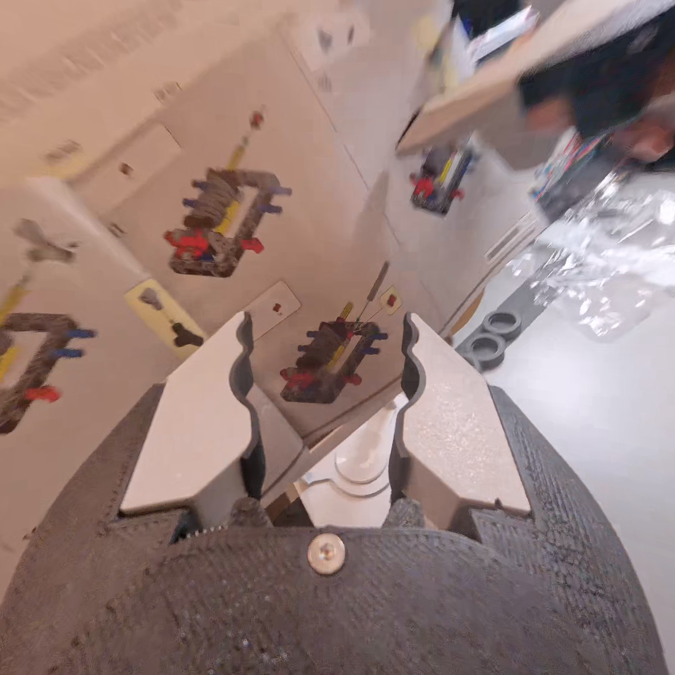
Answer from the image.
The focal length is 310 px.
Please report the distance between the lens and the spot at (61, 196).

About 132 millimeters.

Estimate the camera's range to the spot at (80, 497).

About 59 millimeters.

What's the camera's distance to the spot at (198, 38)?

About 159 millimeters.

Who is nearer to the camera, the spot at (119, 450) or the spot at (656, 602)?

The spot at (119, 450).

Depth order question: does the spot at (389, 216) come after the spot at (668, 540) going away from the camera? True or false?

False.

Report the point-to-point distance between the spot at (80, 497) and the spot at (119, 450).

About 11 millimeters.

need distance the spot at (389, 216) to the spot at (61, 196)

About 166 millimeters.

